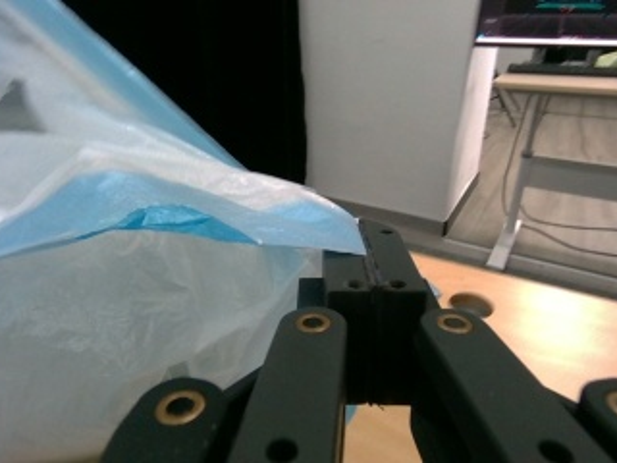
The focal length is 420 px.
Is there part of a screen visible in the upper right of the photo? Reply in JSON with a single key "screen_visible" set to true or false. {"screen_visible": true}
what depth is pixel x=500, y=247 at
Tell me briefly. The distance between the lens and pixel x=500, y=247 is 174 centimeters.
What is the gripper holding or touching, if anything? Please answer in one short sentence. The gripper is pinching the edge of a thin, translucent white and blue plastic bag.
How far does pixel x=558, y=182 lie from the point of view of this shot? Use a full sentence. The distance between the camera and pixel x=558, y=182 comes out to 169 centimeters.
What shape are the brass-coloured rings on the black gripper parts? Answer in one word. Round
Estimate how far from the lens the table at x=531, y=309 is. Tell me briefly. The table at x=531, y=309 sits 47 centimeters from the camera.
